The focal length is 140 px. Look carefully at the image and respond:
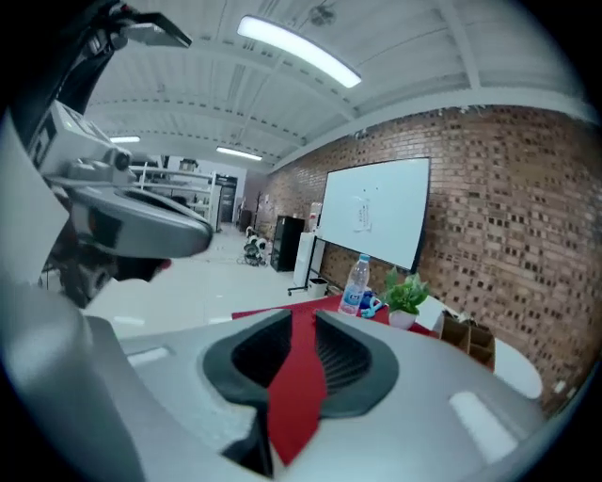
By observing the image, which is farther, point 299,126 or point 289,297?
point 299,126

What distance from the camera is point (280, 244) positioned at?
108.85 inches

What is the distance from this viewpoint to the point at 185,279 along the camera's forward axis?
1.724 meters

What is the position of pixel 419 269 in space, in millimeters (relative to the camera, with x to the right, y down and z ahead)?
(1104, 287, 1081)

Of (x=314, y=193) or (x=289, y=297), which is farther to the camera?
(x=314, y=193)

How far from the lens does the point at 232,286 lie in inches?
75.73

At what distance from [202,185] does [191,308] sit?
4.963 m

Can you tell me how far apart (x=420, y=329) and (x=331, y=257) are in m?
1.744

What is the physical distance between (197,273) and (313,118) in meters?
3.438

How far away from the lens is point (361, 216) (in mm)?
1342

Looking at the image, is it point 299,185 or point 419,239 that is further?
point 299,185

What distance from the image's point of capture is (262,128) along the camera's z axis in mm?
2605

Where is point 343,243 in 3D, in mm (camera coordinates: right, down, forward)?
(466, 49, 1518)

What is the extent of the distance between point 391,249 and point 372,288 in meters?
0.674

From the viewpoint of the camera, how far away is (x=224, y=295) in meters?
1.681

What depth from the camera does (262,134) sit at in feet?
9.956

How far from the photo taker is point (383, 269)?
1423mm
